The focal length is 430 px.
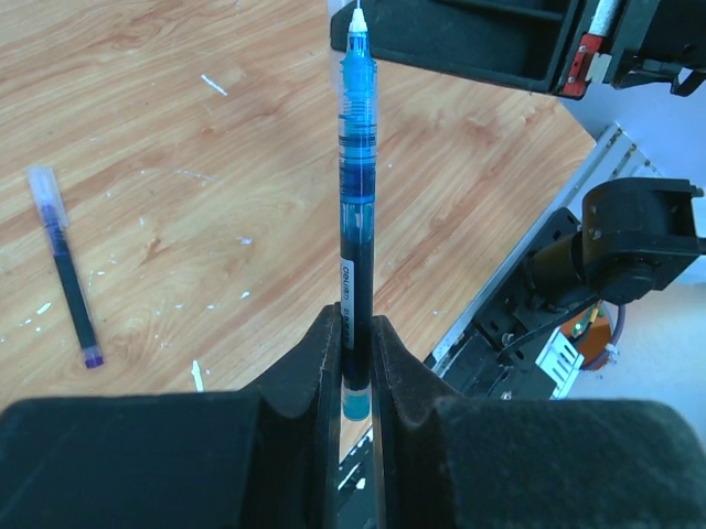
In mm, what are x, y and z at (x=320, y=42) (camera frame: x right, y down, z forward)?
(-40, -227, 430)

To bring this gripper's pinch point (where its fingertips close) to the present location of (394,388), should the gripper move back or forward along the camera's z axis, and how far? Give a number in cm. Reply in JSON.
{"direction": "back", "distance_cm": 6.7}

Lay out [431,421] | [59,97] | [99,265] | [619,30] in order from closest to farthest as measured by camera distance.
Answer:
[431,421], [619,30], [99,265], [59,97]

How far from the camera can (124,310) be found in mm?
286

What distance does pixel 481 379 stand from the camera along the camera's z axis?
0.376m

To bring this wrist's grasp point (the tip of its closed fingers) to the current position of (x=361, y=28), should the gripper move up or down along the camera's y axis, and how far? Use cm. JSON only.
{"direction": "up", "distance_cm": 7.3}

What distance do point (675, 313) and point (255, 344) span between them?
50.0cm

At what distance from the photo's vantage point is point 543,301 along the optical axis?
0.410 meters

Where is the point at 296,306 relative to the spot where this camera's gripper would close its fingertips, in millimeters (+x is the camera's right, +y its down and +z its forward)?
(-48, 11, 184)

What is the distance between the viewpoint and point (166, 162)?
0.329 m

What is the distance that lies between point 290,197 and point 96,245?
147 mm

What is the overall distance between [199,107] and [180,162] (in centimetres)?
5.5

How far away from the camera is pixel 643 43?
6.62 inches

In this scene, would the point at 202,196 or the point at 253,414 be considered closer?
the point at 253,414

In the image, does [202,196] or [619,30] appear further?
[202,196]

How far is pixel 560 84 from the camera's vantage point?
0.499 ft

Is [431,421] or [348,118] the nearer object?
[431,421]

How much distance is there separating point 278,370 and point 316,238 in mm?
270

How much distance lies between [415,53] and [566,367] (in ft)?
1.198

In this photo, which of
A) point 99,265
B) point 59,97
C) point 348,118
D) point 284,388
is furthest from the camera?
point 59,97

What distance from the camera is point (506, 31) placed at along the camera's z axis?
15.2 cm

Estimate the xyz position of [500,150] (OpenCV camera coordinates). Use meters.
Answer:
(0.158, -0.133, 0.484)

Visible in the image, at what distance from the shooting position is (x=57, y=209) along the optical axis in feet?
0.928

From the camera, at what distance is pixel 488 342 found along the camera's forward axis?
0.392 metres

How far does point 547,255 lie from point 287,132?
0.860ft

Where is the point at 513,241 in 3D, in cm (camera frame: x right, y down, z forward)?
(15.9, -2.8, 44.6)

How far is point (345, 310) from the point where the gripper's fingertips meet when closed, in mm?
27
